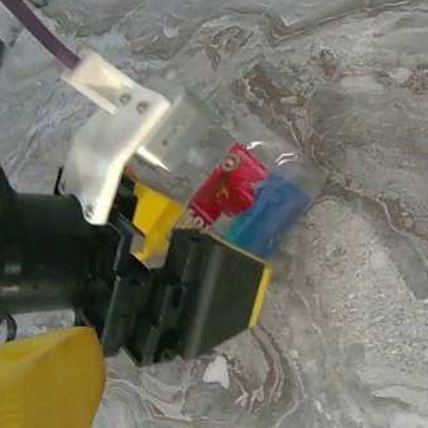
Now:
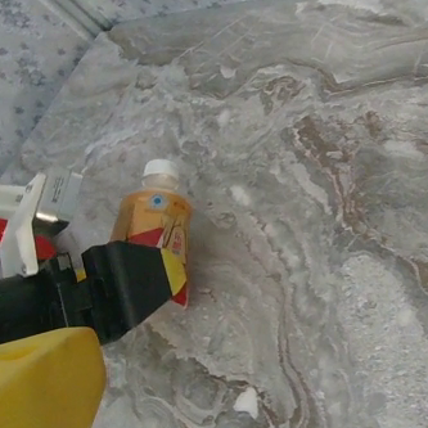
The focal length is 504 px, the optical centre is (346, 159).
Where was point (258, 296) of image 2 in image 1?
hidden
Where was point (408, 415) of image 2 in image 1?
[389, 363]
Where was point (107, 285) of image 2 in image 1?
moved
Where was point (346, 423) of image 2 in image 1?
[324, 380]
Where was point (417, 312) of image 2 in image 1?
[389, 253]
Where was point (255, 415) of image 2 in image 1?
[226, 384]
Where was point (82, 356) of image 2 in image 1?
on the gripper
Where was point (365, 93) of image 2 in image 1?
[316, 32]
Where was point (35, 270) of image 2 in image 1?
moved
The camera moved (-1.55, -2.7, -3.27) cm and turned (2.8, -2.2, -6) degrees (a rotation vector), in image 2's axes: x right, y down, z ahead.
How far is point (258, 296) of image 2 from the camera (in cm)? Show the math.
Same point in image 1: hidden, so can't triangulate
Estimated depth ≈ 39.1 cm
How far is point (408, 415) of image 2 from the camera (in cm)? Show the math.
Same point in image 1: (389, 363)
Lens distortion: small
With the camera's turn undone = (389, 363) rotated by (-2.8, 2.2, 6) degrees = (386, 397)
Shift in x = 386 − 408 = -22 px
Pixels from centre = 386 − 346 = 40 px
Depth = (focal length × move right − pixels from centre × move ahead) ÷ shift = (504 × (-1.55) − 40 × (-3.27)) ÷ (-22) = (-781.2 − (-130.8)) ÷ (-22) = -650.4 ÷ (-22) = 29.6 cm
